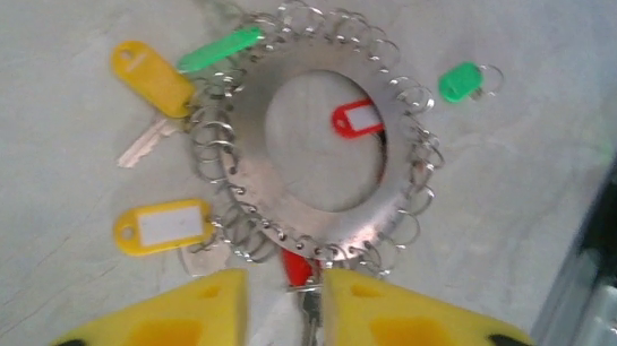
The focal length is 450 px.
**Question:** If this photo were printed and then turned round through a half circle, which side would the green tag near [460, 81] be on, left or right?
**Answer:** left

**Question:** If this photo were flipped top-to-bottom, would the green tag near [460, 81] be to the right or left of the silver key near [163, 127]?
**Answer:** right

**Question:** To push the silver key near [163, 127] out of the shot without it ever being centred, should the camera turn left or right?
**Answer:** right

**Question:** To get the green-tagged key near [243, 37] sliding away from the yellow tag near [150, 76], which side of it do I hit, right or left, camera view?
**Answer:** left

**Question:** Assuming x increases rightward, does the yellow tag near [150, 76] have a smaller x-coordinate than the image's centre pixel?
**Answer:** yes

